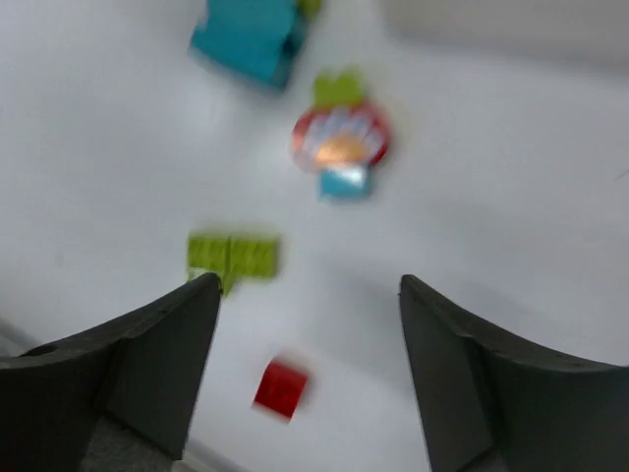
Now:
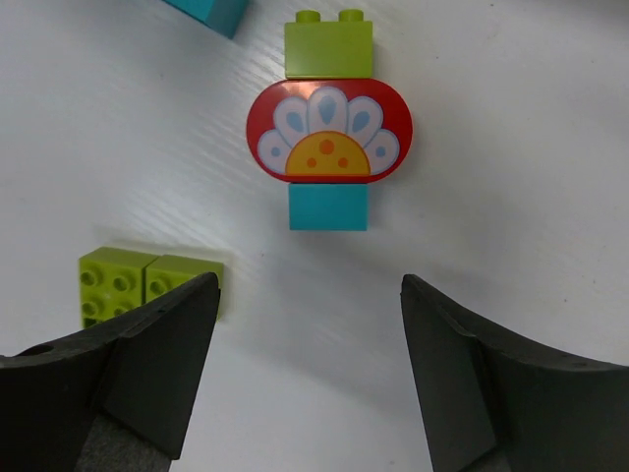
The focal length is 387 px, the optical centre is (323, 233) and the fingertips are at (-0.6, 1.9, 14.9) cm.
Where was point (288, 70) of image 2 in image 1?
[315, 102]
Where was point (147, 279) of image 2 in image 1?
[231, 245]
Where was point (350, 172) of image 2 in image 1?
[355, 154]
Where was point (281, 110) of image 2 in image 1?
[313, 124]
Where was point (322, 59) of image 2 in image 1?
[334, 93]
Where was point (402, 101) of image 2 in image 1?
[383, 114]
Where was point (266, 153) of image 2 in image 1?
[305, 149]
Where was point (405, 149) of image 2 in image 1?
[386, 139]
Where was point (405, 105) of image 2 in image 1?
[384, 115]
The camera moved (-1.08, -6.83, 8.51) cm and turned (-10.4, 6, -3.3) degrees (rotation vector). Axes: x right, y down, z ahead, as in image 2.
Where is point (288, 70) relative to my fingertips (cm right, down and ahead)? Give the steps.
In image 1: (315, 102)
Lens distortion: small
Without the rotation = (315, 102) rotated by (10.4, -6, 3.3) degrees = (282, 15)
Disparity in y = 15 - 70 = -55 px
Pixels from centre = 15 - 233 = -218 px
Depth = (focal length × move down - pixels from centre × move ahead) / disparity = (387 × (-6.83) - (-218) × 8.51) / (-55) = (-2643.21 - (-1855.18)) / (-55) = -788.03 / (-55) = 14.3 cm
Right of the camera = (x - centre x) × depth / focal length = (288 - 323) × 14.3 / 387 = -1.3 cm
Down from the camera = (y - centre y) × depth / focal length = (70 - 233) × 14.3 / 387 = -6.0 cm
Offset = (right, down, depth) - fingertips = (-1.3, -6.0, 14.3) - (-0.6, 1.9, 14.9) = (-0.7, -7.9, -0.6) cm
Would closing now pinch that exact spot? no
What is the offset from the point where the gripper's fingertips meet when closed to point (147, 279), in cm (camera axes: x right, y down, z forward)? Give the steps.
In image 1: (231, 245)
Lens distortion: small
Without the rotation = (231, 245) rotated by (10.4, -6, 3.3) degrees = (187, 167)
Disparity in y = 167 - 279 = -112 px
Pixels from centre = 167 - 233 = -66 px
Depth = (focal length × move down - pixels from centre × move ahead) / disparity = (387 × (-6.83) - (-66) × 8.51) / (-112) = (-2643.21 - (-561.66)) / (-112) = -2081.55 / (-112) = 18.6 cm
Right of the camera = (x - centre x) × depth / focal length = (147 - 323) × 18.6 / 387 = -8.5 cm
Down from the camera = (y - centre y) × depth / focal length = (279 - 233) × 18.6 / 387 = 2.2 cm
Offset = (right, down, depth) - fingertips = (-8.5, 2.2, 18.6) - (-0.6, 1.9, 14.9) = (-7.9, 0.3, 3.7) cm
Would closing now pinch that exact spot? no
